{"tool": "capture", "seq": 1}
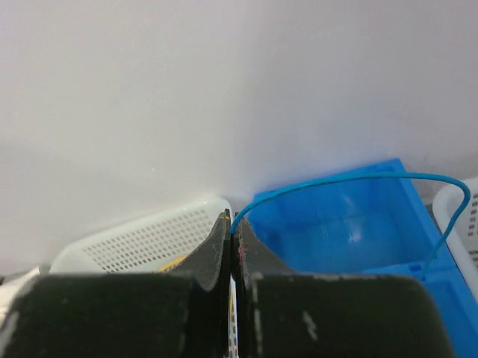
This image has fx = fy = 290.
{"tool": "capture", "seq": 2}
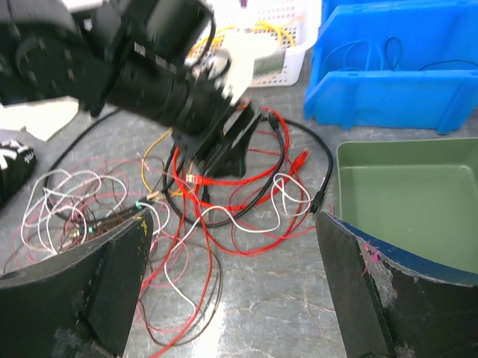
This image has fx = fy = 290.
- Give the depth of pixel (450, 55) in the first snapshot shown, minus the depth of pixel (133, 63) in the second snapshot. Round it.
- 6 centimeters
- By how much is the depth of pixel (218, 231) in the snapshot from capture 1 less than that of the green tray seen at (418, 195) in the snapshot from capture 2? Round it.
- 27 centimeters
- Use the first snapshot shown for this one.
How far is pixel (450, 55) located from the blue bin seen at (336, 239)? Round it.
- Approx. 28 centimeters
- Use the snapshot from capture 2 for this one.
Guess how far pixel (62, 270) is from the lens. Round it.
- Approx. 8 centimeters
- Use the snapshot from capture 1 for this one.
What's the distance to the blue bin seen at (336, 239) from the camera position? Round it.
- Approx. 46 centimeters
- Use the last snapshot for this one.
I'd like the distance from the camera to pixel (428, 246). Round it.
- Approx. 36 centimeters
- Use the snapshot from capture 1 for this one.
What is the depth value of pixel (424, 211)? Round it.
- Approx. 33 centimeters
